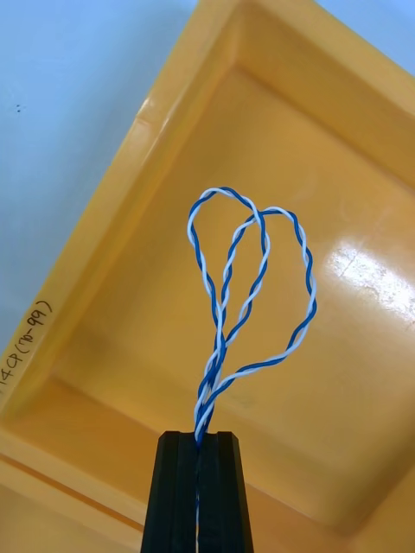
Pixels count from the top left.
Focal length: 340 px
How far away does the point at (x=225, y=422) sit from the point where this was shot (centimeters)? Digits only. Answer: 27.9
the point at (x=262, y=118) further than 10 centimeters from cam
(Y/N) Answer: Y.
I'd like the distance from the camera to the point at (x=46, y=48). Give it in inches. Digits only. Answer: 9.0
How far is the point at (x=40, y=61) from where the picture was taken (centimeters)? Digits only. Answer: 23.0
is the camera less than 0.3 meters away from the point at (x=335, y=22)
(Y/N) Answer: Y.
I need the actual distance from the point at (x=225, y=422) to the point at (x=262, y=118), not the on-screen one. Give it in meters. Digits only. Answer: 0.235
